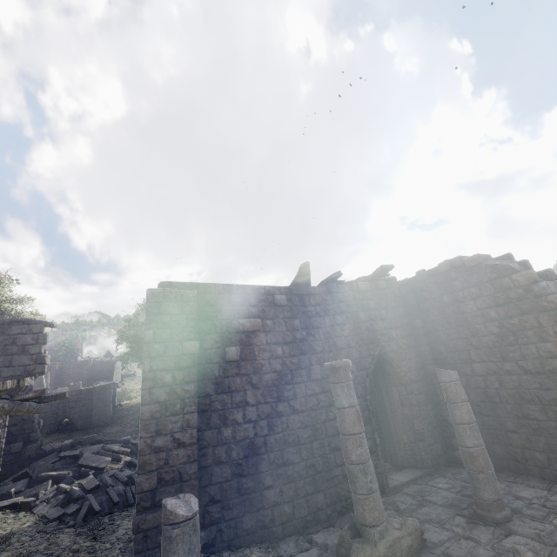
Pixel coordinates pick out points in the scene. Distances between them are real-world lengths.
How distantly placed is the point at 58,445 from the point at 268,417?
18222mm

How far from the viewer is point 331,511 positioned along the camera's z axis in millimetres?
7809

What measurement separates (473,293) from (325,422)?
6.67 meters

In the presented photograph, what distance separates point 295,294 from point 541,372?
745cm

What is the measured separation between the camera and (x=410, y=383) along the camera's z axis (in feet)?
33.9

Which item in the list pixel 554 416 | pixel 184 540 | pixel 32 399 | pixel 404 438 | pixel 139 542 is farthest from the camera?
pixel 404 438

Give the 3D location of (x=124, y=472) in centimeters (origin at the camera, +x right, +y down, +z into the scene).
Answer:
(-608, 762, 1096)

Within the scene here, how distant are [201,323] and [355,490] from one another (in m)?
5.45

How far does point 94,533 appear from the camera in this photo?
24.6 ft

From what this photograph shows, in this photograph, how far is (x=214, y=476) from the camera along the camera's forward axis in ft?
23.1

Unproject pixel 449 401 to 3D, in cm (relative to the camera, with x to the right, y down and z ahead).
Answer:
(448, 323, 730)

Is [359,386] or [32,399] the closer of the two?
[32,399]

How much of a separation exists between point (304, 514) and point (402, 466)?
478 cm

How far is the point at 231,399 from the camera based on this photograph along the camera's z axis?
7.79 meters

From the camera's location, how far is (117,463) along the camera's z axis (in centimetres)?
1217

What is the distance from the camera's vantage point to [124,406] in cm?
2830

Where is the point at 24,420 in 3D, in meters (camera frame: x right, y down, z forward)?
(-12.01, 6.73, 13.18)

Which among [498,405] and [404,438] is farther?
[404,438]

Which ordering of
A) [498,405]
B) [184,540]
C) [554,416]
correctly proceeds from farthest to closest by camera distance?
[498,405] > [554,416] > [184,540]

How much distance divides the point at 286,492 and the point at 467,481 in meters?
5.57

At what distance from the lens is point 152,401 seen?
6766mm

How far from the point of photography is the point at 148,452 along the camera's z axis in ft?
21.1

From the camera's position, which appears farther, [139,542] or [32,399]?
[32,399]
